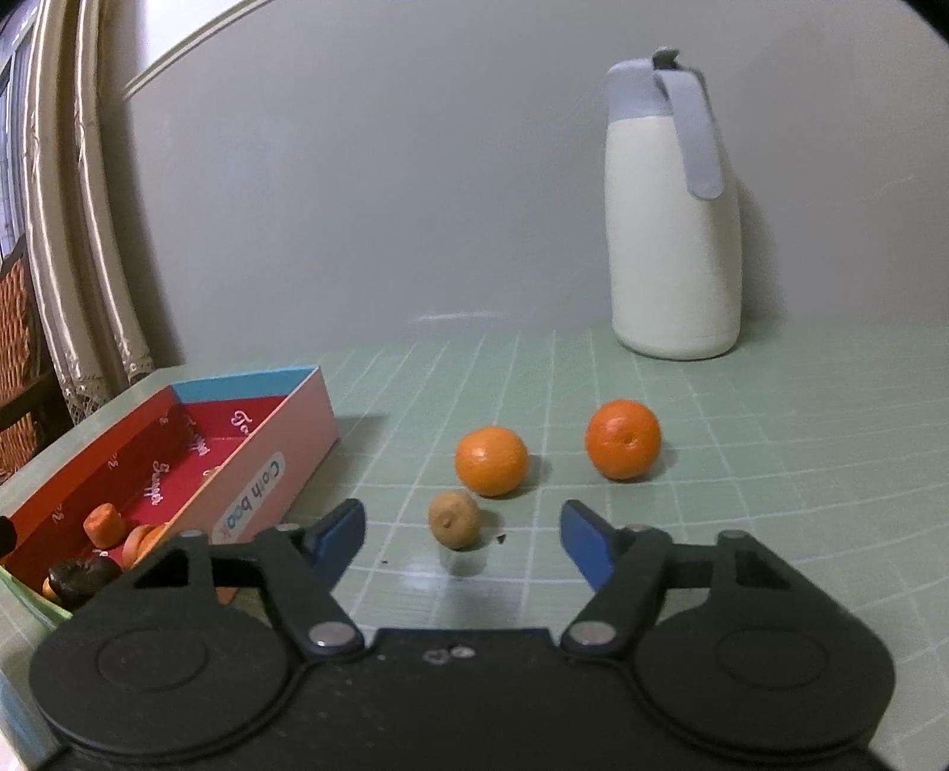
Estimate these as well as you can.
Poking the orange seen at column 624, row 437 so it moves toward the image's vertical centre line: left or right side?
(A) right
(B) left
A
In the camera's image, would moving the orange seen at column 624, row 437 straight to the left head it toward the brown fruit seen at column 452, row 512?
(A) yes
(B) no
A
